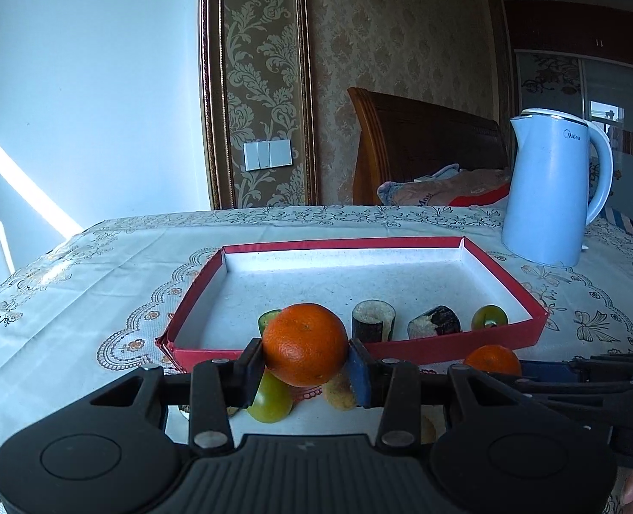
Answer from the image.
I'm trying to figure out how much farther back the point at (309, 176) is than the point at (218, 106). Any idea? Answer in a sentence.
The range offset of the point at (309, 176) beyond the point at (218, 106) is 11.7 in.
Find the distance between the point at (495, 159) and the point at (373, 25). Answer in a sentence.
The actual distance between the point at (495, 159) and the point at (373, 25) is close to 58.2 in.
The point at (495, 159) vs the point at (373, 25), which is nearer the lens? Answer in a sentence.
Of the point at (373, 25) and the point at (495, 159), the one nearer the lens is the point at (373, 25).
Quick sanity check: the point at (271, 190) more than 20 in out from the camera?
Yes
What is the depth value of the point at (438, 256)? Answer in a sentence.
The camera sees the point at (438, 256) at a depth of 15.6 in.
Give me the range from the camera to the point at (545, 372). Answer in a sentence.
The distance between the camera and the point at (545, 372) comes out to 6.1 in.
